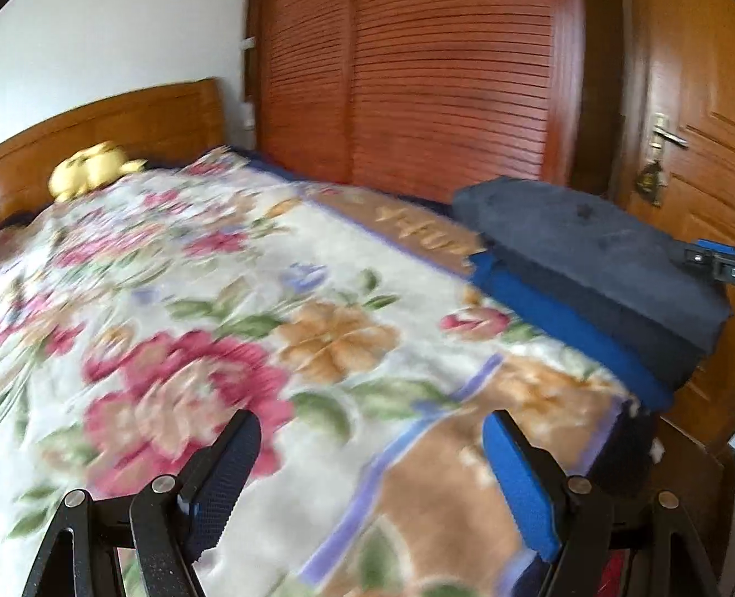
Range to the spot at pixel 390,555?
A) 198 millimeters
B) 386 millimeters
A)
Range to the spot at pixel 370,223?
A) 460 millimeters
B) 649 millimeters
C) 325 millimeters
D) 230 millimeters
B)
Range to the spot at pixel 523,167?
A) 648 millimeters
B) 407 millimeters
A)
Range to the spot at pixel 516,547?
A) 192 millimeters
B) 98 millimeters
A)
Range to the spot at pixel 654,364?
A) 133 millimeters
B) 277 millimeters
B)
